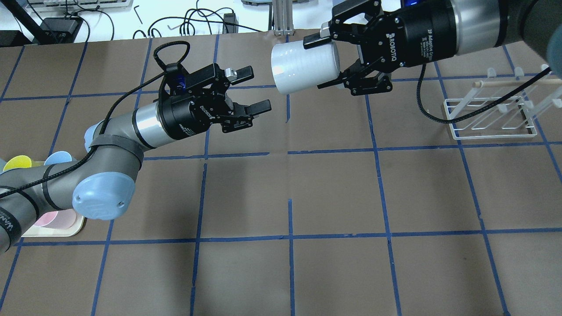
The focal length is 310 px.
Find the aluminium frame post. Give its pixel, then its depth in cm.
(282, 9), 97.4 cm
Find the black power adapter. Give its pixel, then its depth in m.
(231, 18), 1.212 m
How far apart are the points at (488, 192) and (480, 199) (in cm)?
2.8
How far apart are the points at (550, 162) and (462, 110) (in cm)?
26.9
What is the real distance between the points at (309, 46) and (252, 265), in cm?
55.9
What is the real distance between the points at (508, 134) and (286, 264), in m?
0.72
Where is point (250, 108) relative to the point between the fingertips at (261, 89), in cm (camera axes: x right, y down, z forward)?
-2.2, 2.4, 4.7
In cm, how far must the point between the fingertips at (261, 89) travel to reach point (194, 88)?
11.1
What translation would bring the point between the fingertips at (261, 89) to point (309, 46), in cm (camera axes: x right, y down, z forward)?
7.1, -3.4, -10.6
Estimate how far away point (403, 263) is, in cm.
74.5
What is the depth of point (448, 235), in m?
0.77
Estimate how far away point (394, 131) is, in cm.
89.8
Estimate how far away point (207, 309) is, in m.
0.72
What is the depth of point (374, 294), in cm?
72.0
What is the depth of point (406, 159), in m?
0.86
